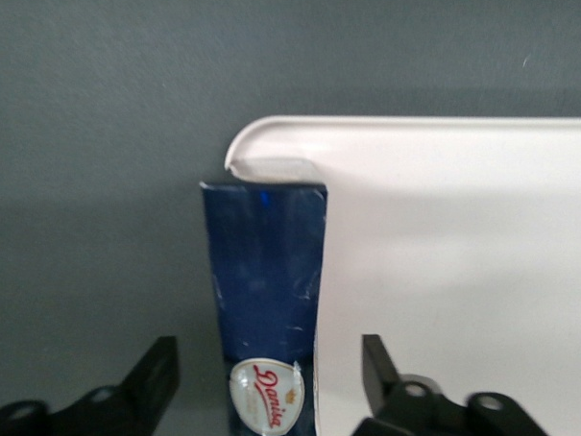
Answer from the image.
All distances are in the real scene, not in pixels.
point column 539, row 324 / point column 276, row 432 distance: 9 in
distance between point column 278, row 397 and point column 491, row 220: 8 in
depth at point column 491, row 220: 10 in
